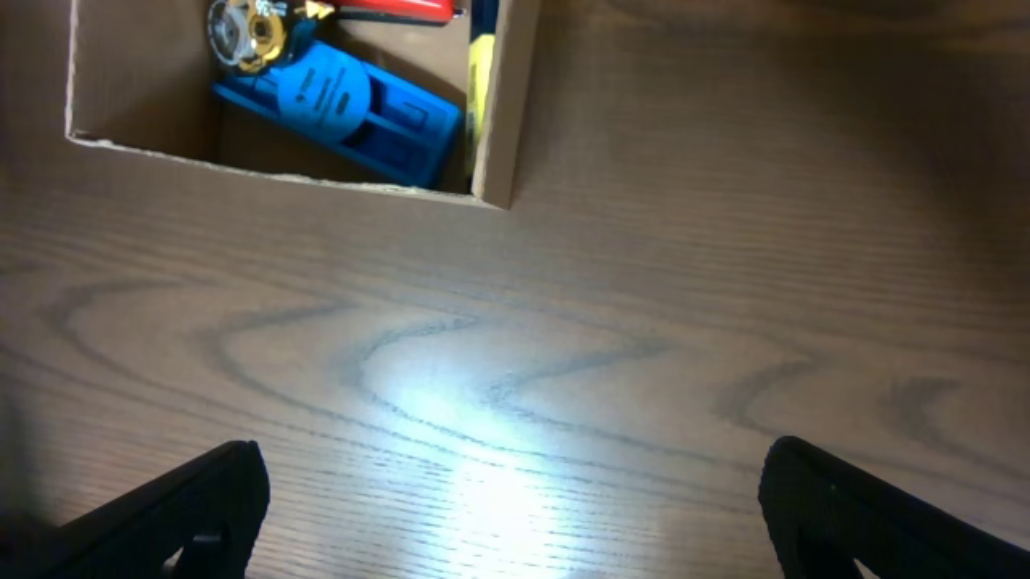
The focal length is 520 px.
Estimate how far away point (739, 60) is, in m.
0.290
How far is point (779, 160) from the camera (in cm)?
29.3
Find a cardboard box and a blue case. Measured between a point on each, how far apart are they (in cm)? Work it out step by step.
Cardboard box: at (145, 110), depth ≈ 26.4 cm
Blue case: at (327, 95), depth ≈ 28.6 cm
Offset across the image ≈ 8.7 cm
Depth offset = 28.6 − 26.4 = 2.2 cm
Straight-line distance = √(offset across the image² + depth offset²) = √(8.7² + 2.2²) = 9.0 cm
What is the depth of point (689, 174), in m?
0.299
